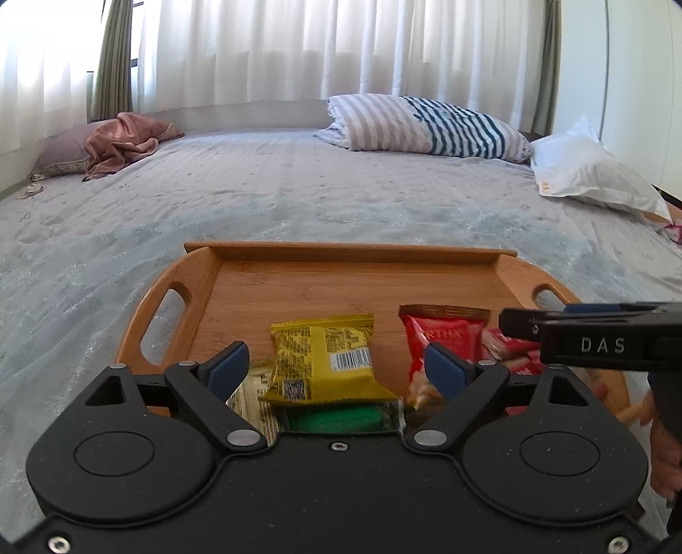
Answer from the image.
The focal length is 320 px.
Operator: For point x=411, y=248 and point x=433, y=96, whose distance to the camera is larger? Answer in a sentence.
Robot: Measured from the camera, the farther of point x=411, y=248 and point x=433, y=96 is point x=433, y=96.
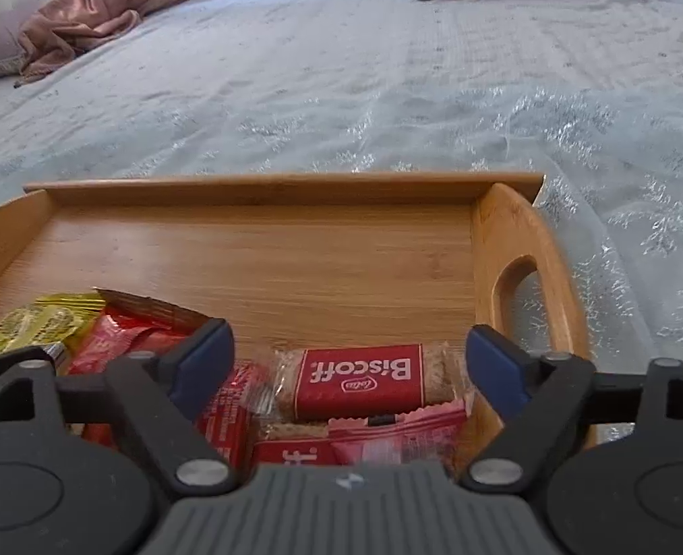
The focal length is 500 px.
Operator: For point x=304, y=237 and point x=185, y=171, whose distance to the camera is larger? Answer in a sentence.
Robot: Measured from the camera, the farther of point x=304, y=237 and point x=185, y=171 is point x=185, y=171.
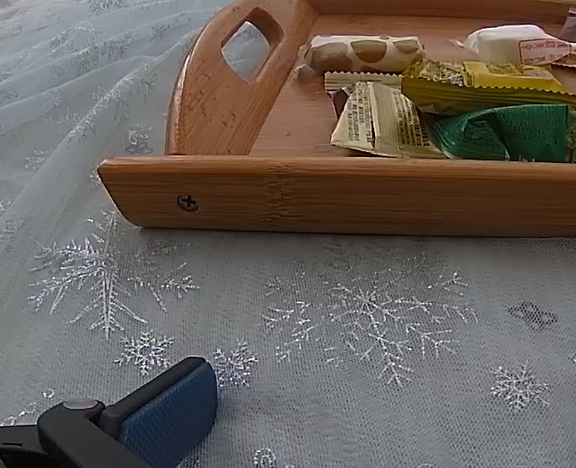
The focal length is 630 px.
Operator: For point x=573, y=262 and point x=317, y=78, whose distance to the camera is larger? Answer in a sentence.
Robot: Measured from the camera, the farther of point x=573, y=262 and point x=317, y=78 is point x=317, y=78.
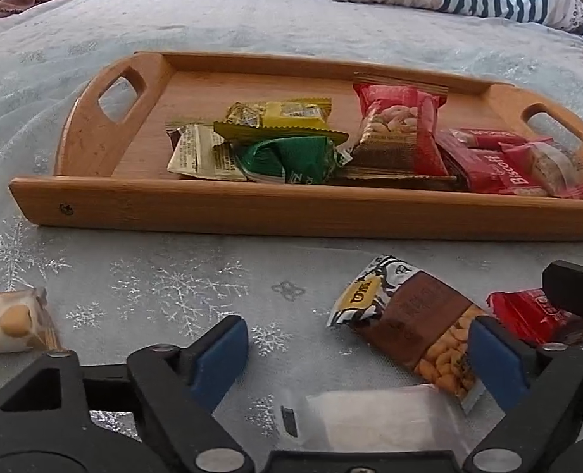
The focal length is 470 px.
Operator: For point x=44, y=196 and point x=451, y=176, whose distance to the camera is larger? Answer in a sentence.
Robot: Measured from the camera, the farther of point x=44, y=196 and point x=451, y=176 is point x=451, y=176.
